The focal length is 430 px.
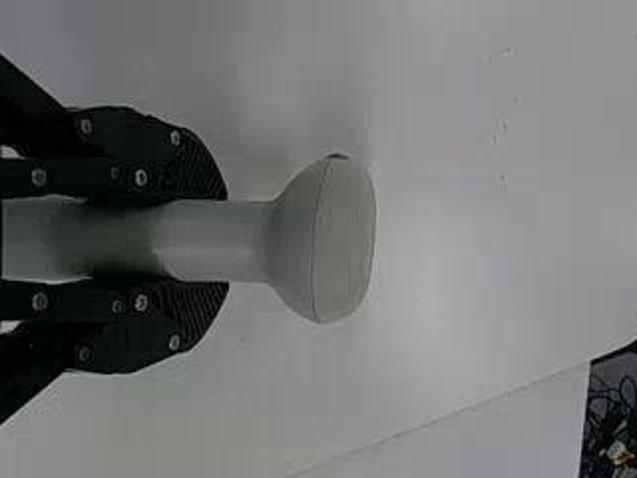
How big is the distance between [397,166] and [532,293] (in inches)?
6.63

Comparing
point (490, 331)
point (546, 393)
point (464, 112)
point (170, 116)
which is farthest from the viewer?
point (546, 393)

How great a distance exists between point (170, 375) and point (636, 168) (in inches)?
16.16

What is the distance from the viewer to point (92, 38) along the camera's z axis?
0.670 ft

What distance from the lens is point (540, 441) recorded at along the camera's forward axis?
1.390ft

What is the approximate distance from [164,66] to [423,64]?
15.2cm

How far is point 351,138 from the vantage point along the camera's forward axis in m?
0.258

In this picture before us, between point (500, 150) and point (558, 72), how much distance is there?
81 millimetres

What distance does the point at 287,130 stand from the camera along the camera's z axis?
0.797 ft

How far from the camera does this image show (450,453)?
366 mm

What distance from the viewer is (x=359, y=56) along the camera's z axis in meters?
0.251

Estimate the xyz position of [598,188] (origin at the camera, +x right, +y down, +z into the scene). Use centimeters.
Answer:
(24.0, -4.4, 34.7)

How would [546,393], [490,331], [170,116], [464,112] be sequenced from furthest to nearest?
[546,393], [490,331], [464,112], [170,116]

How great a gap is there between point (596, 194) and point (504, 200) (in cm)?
10.7

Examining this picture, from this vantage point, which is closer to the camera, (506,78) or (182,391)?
(182,391)

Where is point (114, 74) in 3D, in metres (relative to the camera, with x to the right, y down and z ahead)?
(-0.094, -0.076, 0.209)

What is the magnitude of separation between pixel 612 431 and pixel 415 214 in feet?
6.511

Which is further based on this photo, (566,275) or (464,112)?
(566,275)

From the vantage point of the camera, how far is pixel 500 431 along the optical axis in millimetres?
386

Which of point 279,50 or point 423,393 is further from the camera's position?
point 423,393

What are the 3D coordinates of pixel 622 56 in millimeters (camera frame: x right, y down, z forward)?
(253, -152, 333)

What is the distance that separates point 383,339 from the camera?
29.1 cm

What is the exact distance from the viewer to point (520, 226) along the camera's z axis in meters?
0.321
